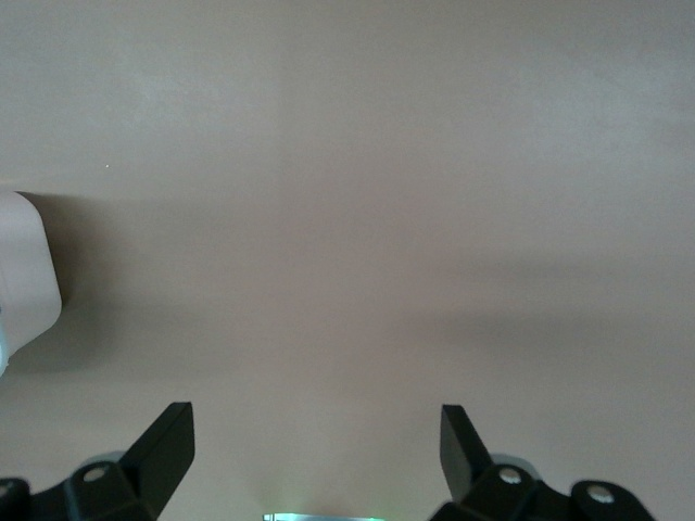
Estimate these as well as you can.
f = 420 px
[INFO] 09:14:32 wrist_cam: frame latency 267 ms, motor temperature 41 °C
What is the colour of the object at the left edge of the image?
The object at the left edge is predominantly white.
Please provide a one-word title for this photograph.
Gripper
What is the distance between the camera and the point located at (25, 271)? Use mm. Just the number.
497
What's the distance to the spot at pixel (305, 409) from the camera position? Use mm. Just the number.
621
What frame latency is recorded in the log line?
The recorded frame latency is 267 ms.
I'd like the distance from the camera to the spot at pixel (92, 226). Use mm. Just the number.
557
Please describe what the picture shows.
The picture shows two dark gripper fingers at the bottom of the frame before a plain greyish surface, with a rounded pale object partly visible at the left edge and a thin bright turquoise strip at the bottom.
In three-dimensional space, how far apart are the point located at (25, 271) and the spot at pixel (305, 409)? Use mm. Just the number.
402
